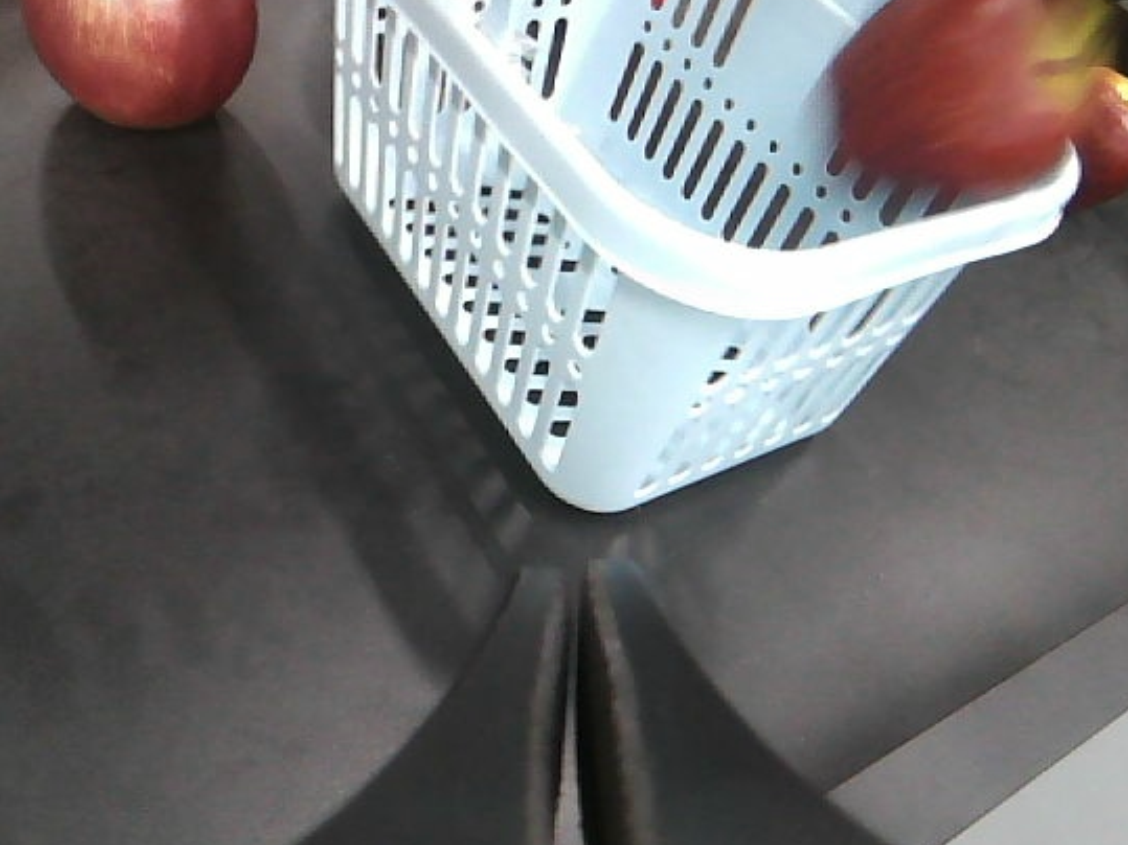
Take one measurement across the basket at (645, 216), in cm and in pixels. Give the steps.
True size: about 26.9 cm
Endpoints: (363, 216), (1059, 216)
Size in the image = 1059 - 363 = 696 px
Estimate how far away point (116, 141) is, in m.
0.463
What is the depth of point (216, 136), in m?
0.482
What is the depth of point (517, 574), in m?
0.365
